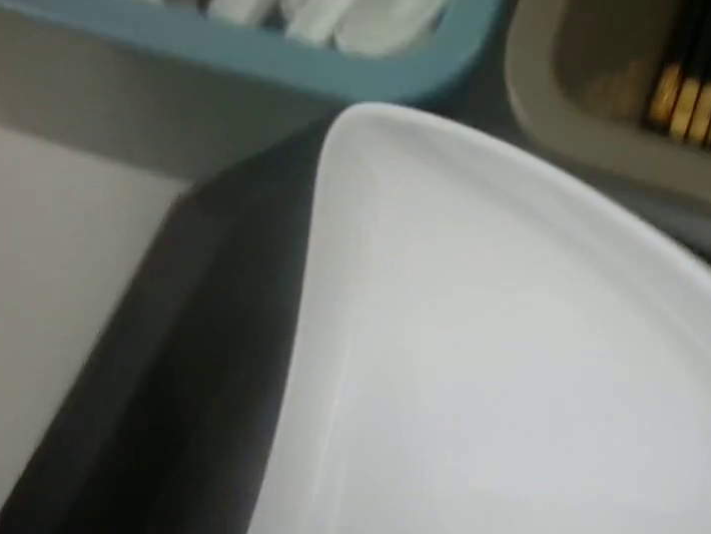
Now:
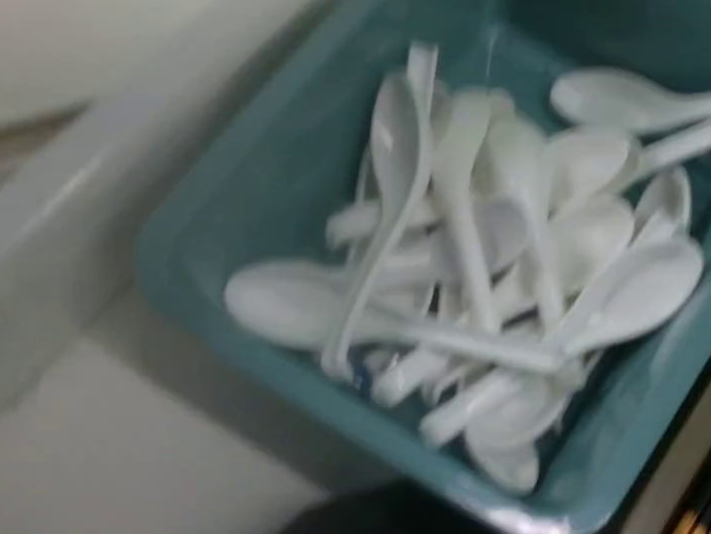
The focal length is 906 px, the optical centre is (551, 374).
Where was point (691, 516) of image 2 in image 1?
[675, 71]
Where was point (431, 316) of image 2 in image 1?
out of view
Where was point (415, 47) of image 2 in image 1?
out of view
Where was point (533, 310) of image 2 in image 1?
out of view
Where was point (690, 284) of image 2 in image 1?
out of view
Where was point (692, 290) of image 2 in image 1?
out of view
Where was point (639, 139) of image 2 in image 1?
out of view
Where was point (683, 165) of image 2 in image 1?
out of view
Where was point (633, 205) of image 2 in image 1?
out of view
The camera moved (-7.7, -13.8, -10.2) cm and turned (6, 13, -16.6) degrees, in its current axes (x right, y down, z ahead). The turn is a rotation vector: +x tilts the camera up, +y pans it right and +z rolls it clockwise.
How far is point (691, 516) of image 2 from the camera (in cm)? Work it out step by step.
In image 1: (675, 71)
Lens distortion: small
Without the rotation = (675, 71) rotated by (-6, -13, 16.6) degrees = (535, 193)
Parallax in y = 193 - 516 = -323 px
Pixels from centre = 193 - 374 = -181 px
Depth = (focal length * move down - pixels from centre * move ahead) / parallax = (906 * (-13.8) - (-181) * (-10.2)) / (-323) = (-12502.8 - 1846.2) / (-323) = -14349 / (-323) = 44.4 cm
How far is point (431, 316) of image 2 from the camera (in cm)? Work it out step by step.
In image 1: out of view, so can't triangulate
Depth: about 44.9 cm
